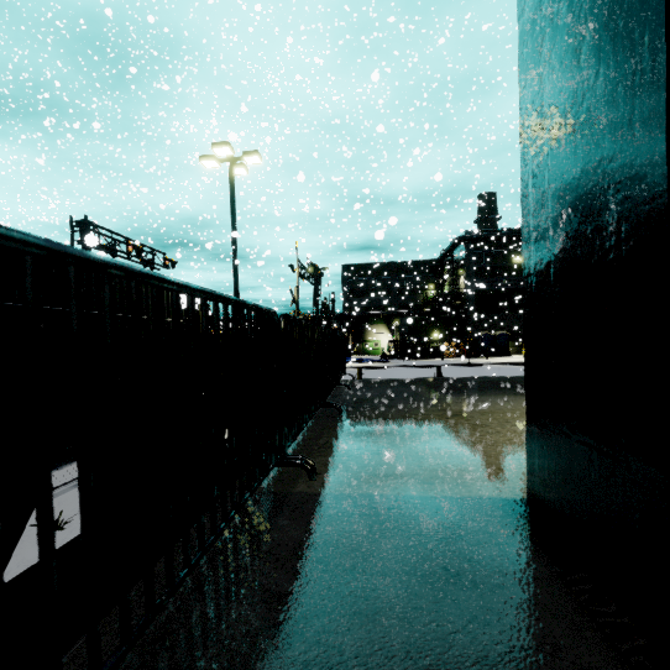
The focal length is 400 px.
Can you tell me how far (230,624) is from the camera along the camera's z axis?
3.53ft

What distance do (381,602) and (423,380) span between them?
6.68 metres

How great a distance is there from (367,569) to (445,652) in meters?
0.40

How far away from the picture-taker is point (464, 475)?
2257 millimetres

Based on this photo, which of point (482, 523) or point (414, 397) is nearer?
point (482, 523)

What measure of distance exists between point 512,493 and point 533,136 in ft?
5.39

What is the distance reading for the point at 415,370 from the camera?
3239cm

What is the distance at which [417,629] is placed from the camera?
1.05 m

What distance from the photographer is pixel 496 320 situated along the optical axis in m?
47.7

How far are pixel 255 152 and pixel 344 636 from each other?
1709cm

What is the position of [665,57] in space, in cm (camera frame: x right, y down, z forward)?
(76, -64, 97)

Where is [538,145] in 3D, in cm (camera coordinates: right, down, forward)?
(82, -77, 167)

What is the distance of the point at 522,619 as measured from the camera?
3.54ft

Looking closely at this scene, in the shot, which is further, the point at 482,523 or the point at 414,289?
the point at 414,289

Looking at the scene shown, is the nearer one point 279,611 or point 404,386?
point 279,611

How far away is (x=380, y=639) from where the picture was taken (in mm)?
1012

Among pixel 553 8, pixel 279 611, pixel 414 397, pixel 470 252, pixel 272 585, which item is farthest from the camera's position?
pixel 470 252

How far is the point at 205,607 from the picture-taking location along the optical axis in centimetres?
115

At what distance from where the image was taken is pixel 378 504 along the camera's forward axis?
1.87 m

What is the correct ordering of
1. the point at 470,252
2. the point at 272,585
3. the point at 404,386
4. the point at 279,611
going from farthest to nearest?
1. the point at 470,252
2. the point at 404,386
3. the point at 272,585
4. the point at 279,611

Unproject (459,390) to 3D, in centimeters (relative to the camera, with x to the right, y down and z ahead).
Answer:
(189, 84, 602)

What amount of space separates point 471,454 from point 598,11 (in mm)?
2276

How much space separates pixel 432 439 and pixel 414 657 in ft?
7.26
